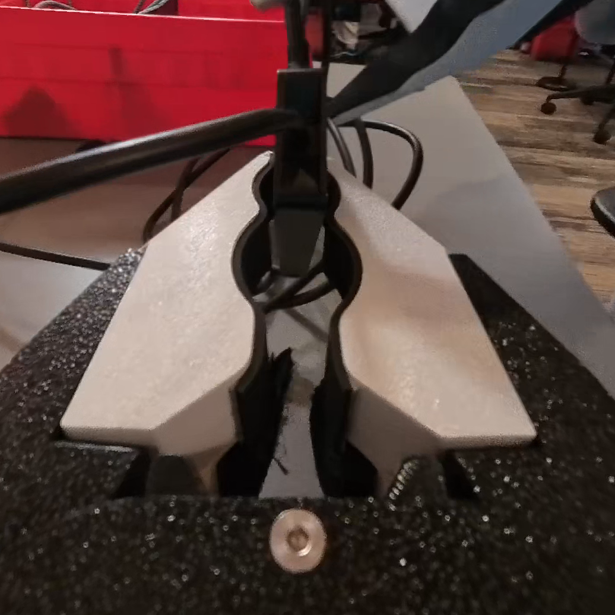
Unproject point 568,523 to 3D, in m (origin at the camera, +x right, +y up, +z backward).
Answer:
(0.030, -0.023, -0.062)

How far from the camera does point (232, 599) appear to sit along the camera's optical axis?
52mm

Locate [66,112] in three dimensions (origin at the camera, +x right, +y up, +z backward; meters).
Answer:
(-0.187, 0.153, -0.338)

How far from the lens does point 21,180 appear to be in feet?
0.229

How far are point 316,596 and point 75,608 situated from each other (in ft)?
0.074

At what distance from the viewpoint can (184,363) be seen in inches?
2.97

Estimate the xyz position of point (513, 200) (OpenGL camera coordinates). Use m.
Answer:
(0.150, 0.083, -0.345)

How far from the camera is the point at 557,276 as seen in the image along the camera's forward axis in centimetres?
28.5

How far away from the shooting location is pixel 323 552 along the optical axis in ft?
0.184

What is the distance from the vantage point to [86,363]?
0.075 metres

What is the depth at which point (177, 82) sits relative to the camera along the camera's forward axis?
0.325m

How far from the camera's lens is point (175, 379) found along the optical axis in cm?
7.4

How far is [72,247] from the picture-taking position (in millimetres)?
267
